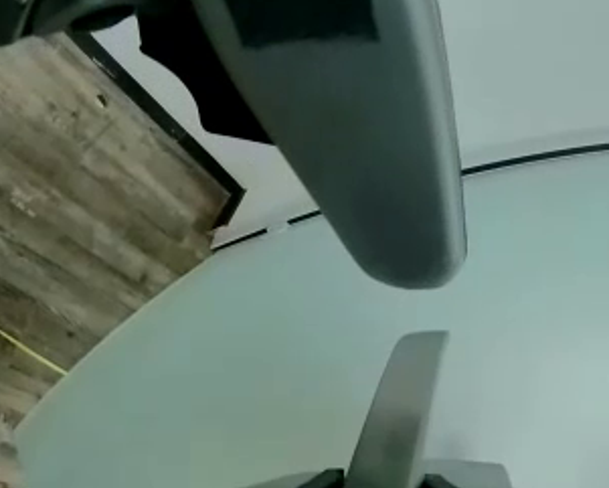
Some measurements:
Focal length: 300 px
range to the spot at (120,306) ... 92 cm
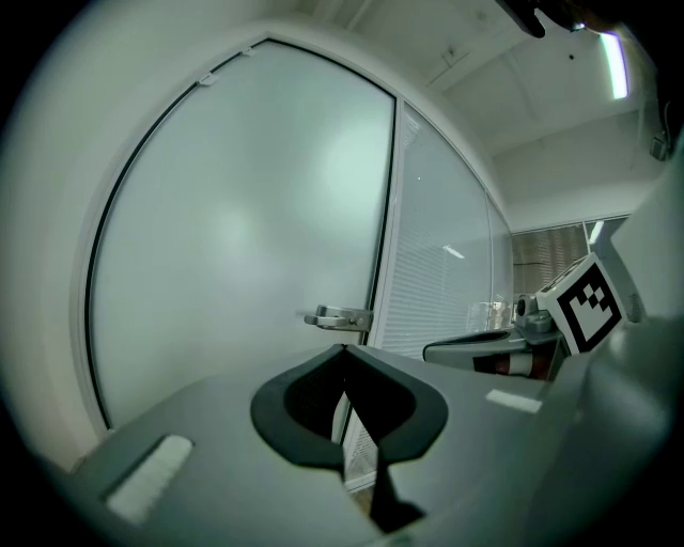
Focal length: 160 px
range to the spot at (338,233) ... 49 cm
